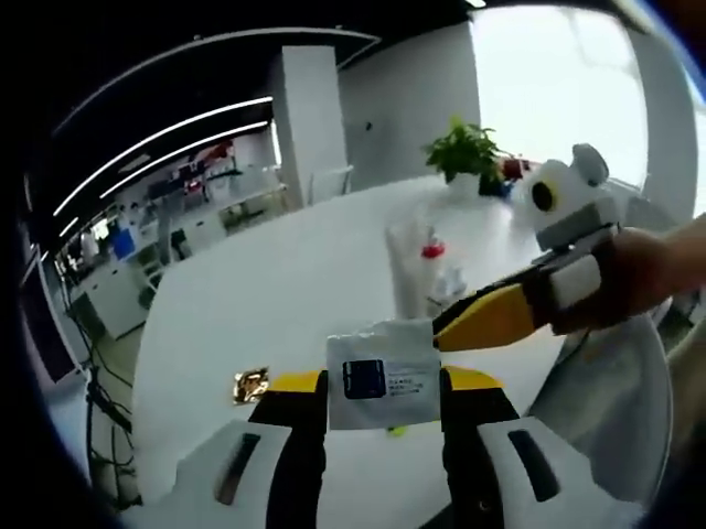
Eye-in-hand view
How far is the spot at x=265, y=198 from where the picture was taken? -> around 392 centimetres
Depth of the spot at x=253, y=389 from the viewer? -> around 29 centimetres
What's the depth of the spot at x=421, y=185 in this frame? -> around 130 centimetres
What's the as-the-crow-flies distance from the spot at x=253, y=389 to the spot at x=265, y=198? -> around 438 centimetres
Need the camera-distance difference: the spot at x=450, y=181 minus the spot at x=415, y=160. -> around -182 centimetres
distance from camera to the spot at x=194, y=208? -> around 258 centimetres
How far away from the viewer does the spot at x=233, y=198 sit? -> around 223 centimetres
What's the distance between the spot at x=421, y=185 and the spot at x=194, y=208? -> around 325 centimetres
